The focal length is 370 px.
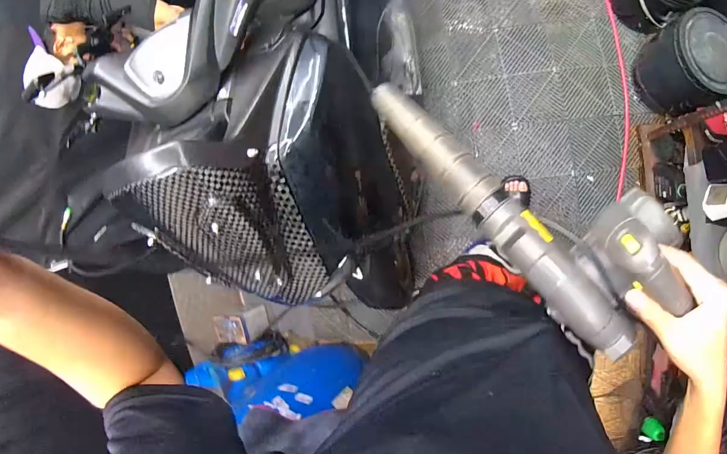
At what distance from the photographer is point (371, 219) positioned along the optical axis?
67.2cm

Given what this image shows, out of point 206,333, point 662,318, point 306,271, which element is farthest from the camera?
point 206,333

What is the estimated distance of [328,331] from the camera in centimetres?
164.0

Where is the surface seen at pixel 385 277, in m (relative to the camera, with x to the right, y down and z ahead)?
(0.059, 0.141, 1.015)

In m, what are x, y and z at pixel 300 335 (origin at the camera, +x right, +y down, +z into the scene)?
(-0.308, 0.508, 1.684)

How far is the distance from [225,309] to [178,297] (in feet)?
0.909

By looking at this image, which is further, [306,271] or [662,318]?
[306,271]

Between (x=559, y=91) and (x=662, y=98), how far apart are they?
1.278 ft

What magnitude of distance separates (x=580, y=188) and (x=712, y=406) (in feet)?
3.633

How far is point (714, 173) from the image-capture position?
2.099 ft

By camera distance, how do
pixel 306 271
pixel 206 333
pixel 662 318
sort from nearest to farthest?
pixel 662 318 < pixel 306 271 < pixel 206 333

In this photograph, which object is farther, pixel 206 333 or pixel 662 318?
pixel 206 333

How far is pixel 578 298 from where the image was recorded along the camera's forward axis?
0.289 m

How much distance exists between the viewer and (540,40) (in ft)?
3.698

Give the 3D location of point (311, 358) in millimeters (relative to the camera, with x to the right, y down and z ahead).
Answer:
(-234, 556, 1498)

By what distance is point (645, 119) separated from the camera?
0.998 m

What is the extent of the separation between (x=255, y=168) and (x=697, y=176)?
102.8 centimetres

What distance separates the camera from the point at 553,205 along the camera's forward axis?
1.211 metres

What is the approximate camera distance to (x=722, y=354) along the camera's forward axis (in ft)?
0.625

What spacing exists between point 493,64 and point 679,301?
1225mm

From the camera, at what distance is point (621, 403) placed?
1125 mm

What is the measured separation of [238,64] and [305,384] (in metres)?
1.118
